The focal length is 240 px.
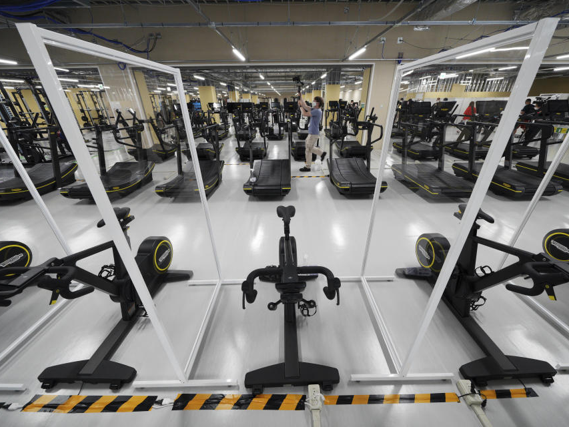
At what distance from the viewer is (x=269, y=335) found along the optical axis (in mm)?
2173

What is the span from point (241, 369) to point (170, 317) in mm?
948

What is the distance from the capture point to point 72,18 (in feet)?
27.2

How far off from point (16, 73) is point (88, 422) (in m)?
13.6

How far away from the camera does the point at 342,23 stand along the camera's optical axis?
556 centimetres

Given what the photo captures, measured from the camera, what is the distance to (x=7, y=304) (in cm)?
159

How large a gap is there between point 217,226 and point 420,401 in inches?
132

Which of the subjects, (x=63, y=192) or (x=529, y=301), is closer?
(x=529, y=301)

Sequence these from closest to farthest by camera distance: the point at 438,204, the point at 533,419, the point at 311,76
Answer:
the point at 533,419
the point at 438,204
the point at 311,76

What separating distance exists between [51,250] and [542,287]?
17.8 ft

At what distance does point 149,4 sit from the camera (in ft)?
25.7

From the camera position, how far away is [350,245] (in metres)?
3.44

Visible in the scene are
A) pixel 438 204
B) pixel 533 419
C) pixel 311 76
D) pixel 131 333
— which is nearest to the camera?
pixel 533 419

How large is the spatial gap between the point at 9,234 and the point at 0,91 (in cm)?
813

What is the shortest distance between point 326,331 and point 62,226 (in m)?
4.75

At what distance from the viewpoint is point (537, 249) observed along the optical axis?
127 inches

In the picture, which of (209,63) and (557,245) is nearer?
(557,245)

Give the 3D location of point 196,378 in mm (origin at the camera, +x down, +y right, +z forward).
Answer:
(1302, -690, 1897)

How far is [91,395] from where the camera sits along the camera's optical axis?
1.82 metres

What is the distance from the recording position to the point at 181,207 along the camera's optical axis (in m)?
4.89

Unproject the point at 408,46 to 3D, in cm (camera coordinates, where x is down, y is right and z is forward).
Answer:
(-595, 443, 834)

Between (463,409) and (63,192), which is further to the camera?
(63,192)

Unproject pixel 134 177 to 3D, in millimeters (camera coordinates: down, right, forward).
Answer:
(-822, -3438, 5570)
